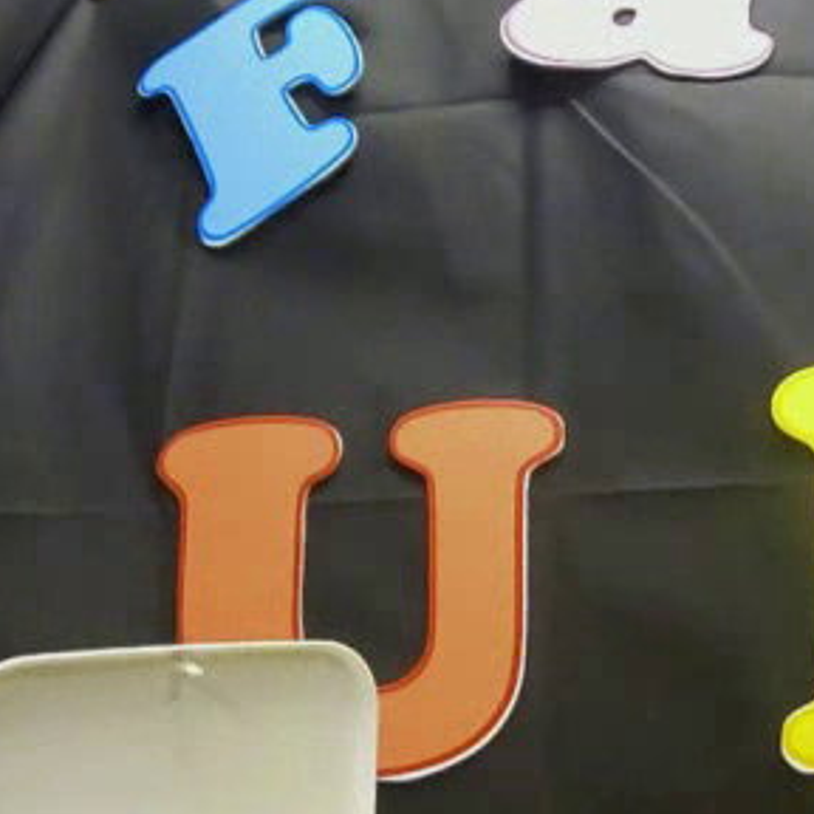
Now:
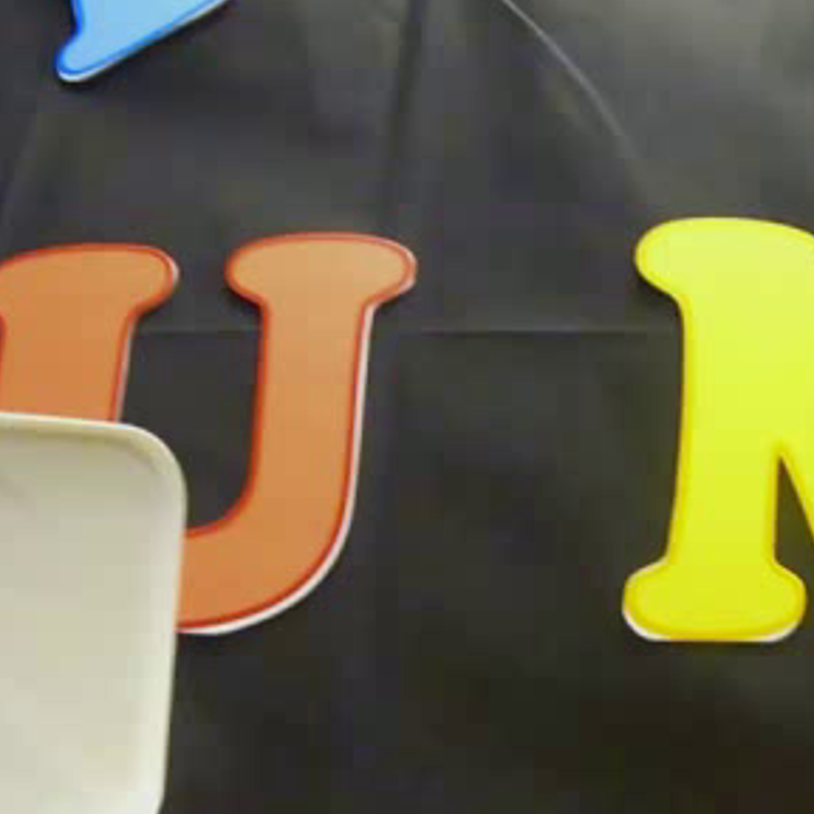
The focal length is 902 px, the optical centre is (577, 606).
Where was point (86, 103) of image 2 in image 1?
[230, 268]
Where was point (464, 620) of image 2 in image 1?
[638, 759]
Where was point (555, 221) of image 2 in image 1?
[688, 366]
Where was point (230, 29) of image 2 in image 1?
[356, 189]
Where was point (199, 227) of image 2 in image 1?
[356, 395]
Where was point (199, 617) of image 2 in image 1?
[391, 771]
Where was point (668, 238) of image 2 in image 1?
[800, 387]
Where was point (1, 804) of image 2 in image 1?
out of view
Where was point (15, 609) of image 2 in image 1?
[236, 802]
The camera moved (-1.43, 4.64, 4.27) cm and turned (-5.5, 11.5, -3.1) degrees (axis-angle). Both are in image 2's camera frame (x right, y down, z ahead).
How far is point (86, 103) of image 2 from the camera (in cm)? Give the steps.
Match in image 1: (230, 268)
Lens distortion: too large to triangulate
Depth ≈ 50.7 cm
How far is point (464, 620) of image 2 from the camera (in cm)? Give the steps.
Match in image 1: (638, 759)
Lens distortion: too large to triangulate
Depth ≈ 54.3 cm
